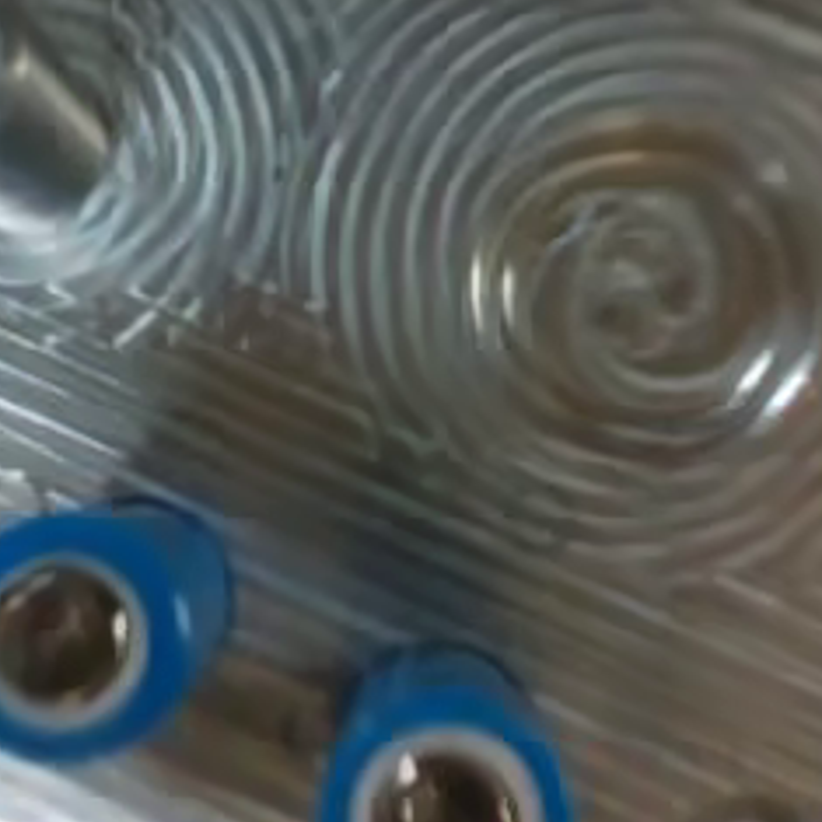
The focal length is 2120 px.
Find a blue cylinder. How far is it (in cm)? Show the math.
Position in the image: (89, 620)
Edge pixels: (66, 511), (107, 752)
Apparent span = √((107 − 66)² + (752 − 511)²) = 244 px
Actual span ≈ 1.7 cm
Depth = focal length × actual span ÷ apparent span = 2120 × 1.7 ÷ 244 = 14.8 cm
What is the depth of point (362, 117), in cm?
19.6
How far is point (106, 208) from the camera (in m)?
0.197
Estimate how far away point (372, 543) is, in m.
0.195
